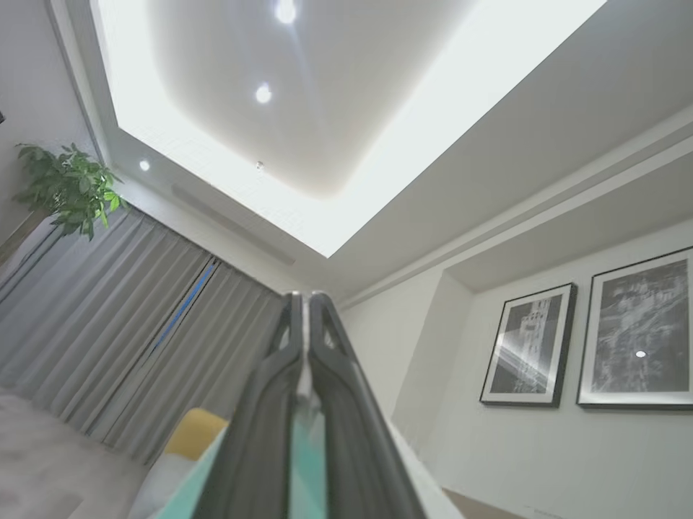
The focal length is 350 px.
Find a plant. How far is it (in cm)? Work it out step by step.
Location: (67, 192)
Opposite edges: (45, 210), (88, 154)
Size in the image = sqrt((88 - 45)^2 + (210 - 154)^2) = 71 px
Physical size ≈ 57.3 cm
Depth = focal length * physical size / size in the image = 350 * 57.3 / 71 = 282.5 cm
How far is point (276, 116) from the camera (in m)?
2.367
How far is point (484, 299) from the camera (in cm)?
224.7
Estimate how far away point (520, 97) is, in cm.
157.0
